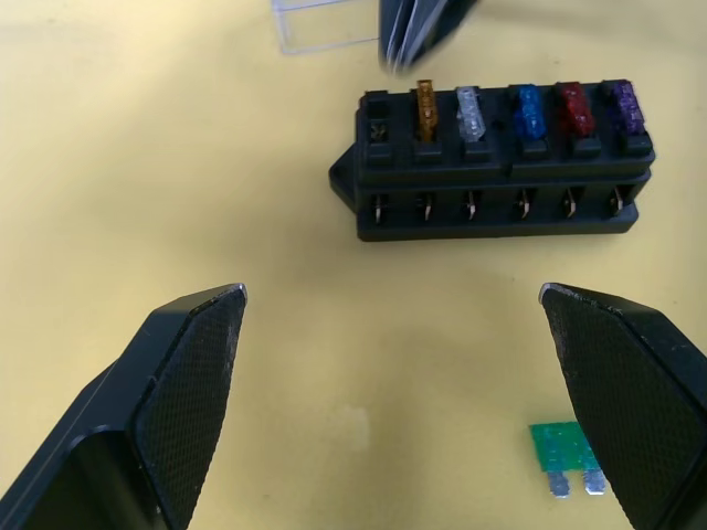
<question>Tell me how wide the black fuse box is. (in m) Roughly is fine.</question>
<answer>0.05m.</answer>
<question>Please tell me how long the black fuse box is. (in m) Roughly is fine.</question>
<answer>0.11m.</answer>
